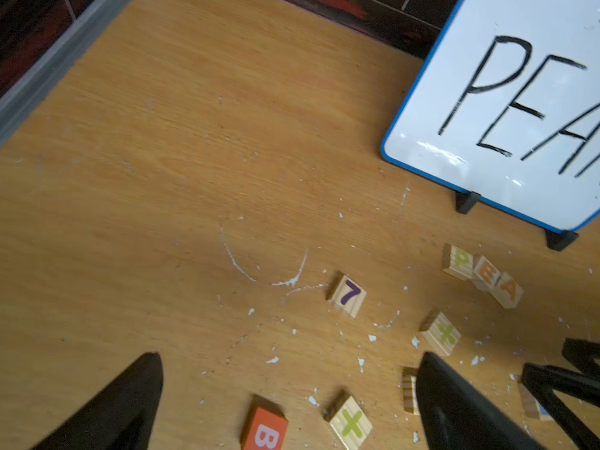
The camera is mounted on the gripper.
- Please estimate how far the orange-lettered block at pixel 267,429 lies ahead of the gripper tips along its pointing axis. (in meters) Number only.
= 0.056
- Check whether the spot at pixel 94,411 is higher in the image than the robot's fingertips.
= no
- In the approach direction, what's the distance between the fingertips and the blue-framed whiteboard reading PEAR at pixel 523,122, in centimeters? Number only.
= 25.8
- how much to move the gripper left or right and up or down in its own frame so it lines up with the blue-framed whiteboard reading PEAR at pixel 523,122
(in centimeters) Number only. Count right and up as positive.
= [+28.5, +3.7]
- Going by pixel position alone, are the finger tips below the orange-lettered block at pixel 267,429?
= no
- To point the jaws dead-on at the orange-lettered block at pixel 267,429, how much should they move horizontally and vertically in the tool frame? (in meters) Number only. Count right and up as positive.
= [-0.010, -0.155]
